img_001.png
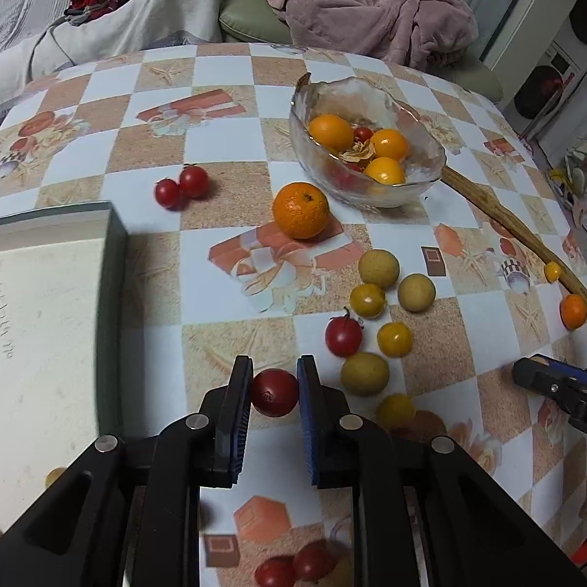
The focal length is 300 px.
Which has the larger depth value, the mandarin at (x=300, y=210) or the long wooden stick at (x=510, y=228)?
The long wooden stick.
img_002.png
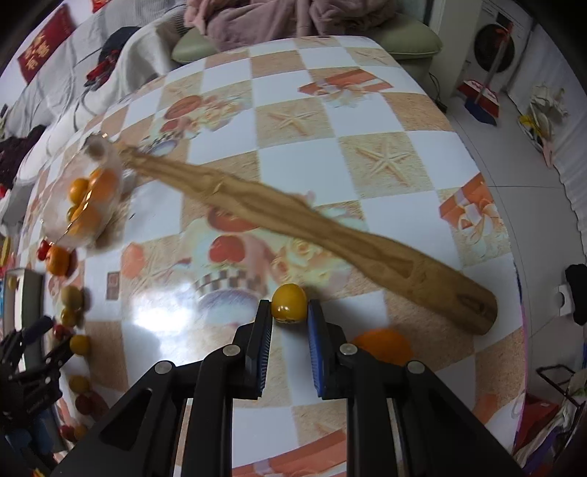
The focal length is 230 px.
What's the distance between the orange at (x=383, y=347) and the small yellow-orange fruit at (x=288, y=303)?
2 inches.
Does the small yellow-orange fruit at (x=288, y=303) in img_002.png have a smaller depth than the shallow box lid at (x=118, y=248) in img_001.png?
Yes.
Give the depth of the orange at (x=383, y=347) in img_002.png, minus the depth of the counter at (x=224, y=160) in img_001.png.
-5 inches.
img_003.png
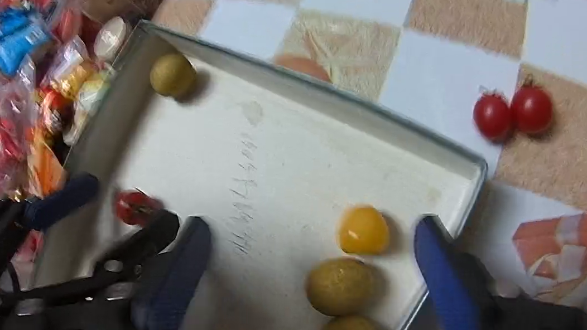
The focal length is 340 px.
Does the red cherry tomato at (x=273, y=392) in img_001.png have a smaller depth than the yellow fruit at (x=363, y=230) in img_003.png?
Yes.
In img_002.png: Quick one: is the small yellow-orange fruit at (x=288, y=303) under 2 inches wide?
Yes.
